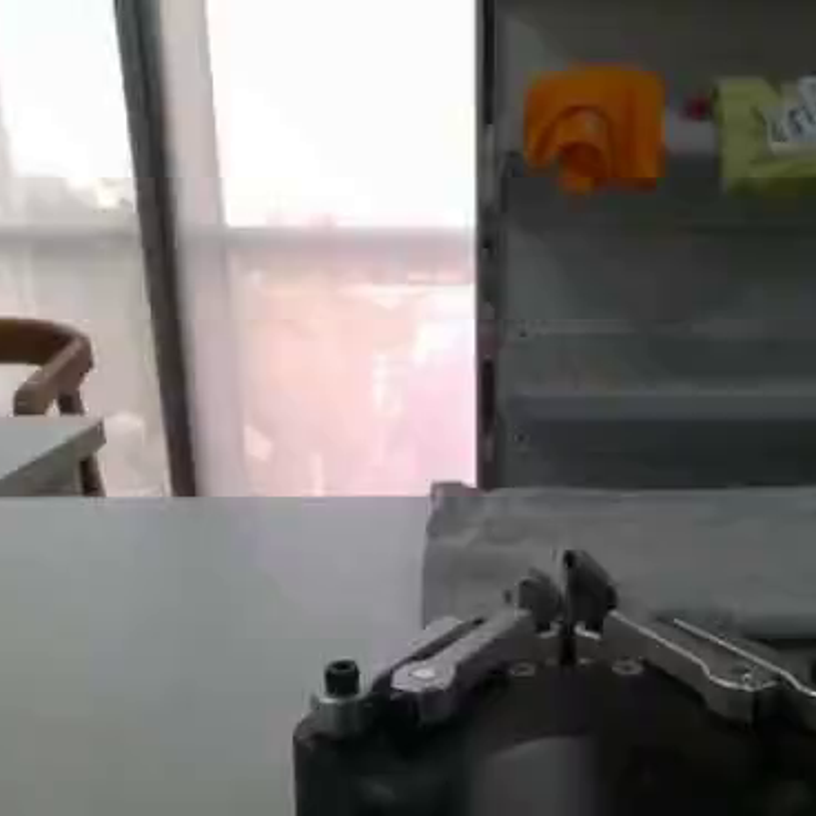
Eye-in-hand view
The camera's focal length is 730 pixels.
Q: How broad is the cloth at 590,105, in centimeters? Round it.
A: 18 centimeters
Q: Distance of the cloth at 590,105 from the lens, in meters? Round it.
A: 0.93 meters
